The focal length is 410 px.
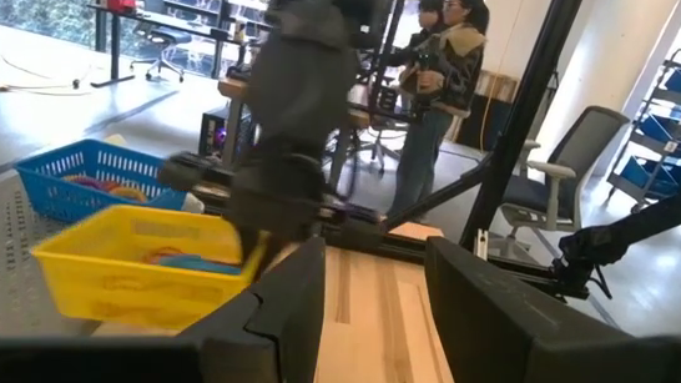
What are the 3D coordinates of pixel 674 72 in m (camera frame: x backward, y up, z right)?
(-4.264, 1.280, 3.606)

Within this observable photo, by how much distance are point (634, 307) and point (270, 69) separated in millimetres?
3318

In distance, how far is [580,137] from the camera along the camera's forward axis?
7.954ft

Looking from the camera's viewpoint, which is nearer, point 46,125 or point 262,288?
point 262,288

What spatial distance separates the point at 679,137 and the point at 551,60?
481.1cm

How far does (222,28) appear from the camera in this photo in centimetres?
439.5

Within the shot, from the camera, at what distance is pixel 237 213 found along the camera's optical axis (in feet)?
0.977

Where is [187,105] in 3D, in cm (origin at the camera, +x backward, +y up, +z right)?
(-425.0, 91.1, -161.6)

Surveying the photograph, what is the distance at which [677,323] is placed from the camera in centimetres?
264.6

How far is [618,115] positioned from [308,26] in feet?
8.871

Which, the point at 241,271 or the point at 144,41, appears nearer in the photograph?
the point at 241,271

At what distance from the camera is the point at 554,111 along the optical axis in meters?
4.804

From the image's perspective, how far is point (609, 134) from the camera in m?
2.302

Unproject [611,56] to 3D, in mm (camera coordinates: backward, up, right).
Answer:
(-4318, 1472, 2965)

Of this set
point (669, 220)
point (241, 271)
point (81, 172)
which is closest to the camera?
point (241, 271)

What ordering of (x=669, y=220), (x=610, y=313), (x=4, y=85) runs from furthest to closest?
(x=4, y=85)
(x=610, y=313)
(x=669, y=220)

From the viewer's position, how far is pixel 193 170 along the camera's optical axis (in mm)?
314

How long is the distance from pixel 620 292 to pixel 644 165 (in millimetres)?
2237

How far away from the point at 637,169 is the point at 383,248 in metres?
4.824

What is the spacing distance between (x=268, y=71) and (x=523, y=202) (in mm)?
2515

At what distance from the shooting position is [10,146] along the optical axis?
8.462ft

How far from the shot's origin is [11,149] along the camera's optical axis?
8.423 feet

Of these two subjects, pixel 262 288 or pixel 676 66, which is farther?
pixel 676 66
